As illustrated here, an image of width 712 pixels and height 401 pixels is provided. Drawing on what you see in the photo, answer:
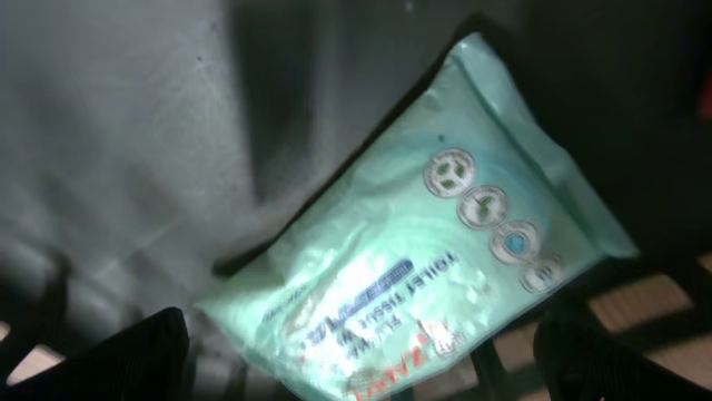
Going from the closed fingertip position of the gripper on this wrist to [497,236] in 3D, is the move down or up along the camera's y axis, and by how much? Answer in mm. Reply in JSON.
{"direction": "up", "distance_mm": 23}

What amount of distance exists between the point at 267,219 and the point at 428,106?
68 mm

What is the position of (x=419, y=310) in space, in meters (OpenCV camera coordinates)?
(0.020, 0.035, 0.116)

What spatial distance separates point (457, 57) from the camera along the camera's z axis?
0.313ft

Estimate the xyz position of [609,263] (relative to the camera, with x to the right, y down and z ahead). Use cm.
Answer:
(8.8, 2.2, 12.6)

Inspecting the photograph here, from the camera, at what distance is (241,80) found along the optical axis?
10.4 centimetres

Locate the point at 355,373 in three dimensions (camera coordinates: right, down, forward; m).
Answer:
(-0.001, 0.061, 0.127)

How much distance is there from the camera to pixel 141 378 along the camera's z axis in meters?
0.08

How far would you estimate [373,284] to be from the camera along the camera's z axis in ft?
0.37

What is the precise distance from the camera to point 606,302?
0.12 meters

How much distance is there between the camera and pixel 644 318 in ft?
0.38

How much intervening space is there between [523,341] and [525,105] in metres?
0.08

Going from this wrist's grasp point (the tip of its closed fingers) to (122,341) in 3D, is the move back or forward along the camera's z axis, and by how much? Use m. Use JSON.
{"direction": "back", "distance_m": 0.021}

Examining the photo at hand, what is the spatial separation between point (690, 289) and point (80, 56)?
0.645 ft

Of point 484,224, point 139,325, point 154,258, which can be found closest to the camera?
point 139,325

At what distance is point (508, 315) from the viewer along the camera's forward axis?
0.12 m

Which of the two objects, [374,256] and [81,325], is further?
[81,325]

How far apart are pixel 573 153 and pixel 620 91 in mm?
21

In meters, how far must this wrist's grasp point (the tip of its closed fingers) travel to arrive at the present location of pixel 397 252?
0.03

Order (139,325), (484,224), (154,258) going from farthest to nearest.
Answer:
(154,258) → (484,224) → (139,325)

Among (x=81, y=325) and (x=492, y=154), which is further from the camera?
(x=81, y=325)

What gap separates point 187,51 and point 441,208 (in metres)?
0.08

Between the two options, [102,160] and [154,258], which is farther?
[154,258]

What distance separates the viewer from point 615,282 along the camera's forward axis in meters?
0.13

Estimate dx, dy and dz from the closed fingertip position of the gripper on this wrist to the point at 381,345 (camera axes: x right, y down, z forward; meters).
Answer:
(0.008, 0.015, 0.026)

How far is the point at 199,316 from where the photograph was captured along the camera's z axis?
155 millimetres
